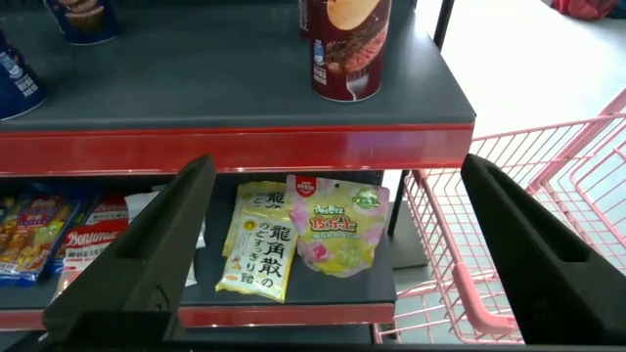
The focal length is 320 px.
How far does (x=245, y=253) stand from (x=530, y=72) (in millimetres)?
2080

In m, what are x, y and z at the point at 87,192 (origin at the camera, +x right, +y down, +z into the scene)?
(-0.504, 0.036, 0.715)

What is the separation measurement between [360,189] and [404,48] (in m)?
0.24

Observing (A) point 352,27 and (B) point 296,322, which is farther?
(B) point 296,322

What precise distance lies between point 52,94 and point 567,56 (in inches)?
102.99

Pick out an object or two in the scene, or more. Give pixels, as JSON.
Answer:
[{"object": "pink cart", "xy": [587, 186]}]

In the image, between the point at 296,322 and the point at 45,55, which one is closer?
the point at 45,55

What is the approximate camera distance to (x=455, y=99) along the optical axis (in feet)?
1.03

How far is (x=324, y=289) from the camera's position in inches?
25.01

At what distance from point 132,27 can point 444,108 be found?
40.9cm

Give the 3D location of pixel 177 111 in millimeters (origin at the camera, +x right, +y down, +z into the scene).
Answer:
(-123, -59, 294)

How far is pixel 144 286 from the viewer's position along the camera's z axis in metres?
0.07

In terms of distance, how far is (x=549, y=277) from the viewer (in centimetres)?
7.6

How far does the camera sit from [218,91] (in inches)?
12.51

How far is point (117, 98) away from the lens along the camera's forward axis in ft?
1.02

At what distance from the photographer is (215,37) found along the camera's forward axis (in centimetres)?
40.5

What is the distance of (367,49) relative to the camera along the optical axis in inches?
10.59

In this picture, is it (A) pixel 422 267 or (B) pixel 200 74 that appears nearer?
(B) pixel 200 74
